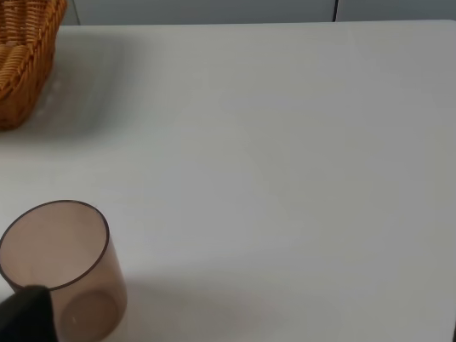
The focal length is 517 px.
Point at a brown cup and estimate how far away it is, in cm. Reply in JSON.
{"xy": [61, 269], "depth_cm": 38.8}
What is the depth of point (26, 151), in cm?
50.6
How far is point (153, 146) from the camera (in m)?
0.51
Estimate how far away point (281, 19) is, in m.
0.75
